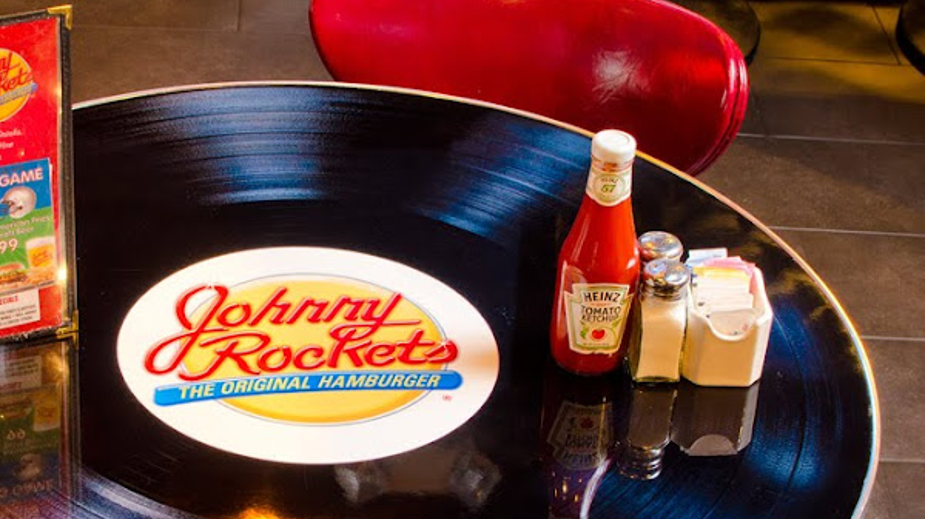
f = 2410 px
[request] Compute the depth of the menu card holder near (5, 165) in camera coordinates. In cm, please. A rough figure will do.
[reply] Maybe 184cm.
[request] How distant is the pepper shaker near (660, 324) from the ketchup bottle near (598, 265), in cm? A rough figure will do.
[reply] Around 7cm.
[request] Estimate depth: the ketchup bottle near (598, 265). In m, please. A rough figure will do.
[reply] Looks like 1.84m.
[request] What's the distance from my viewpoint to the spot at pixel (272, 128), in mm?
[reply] Close to 2200mm.
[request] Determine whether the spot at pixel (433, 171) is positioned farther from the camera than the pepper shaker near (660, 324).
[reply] yes
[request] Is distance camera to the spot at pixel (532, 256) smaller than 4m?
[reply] yes
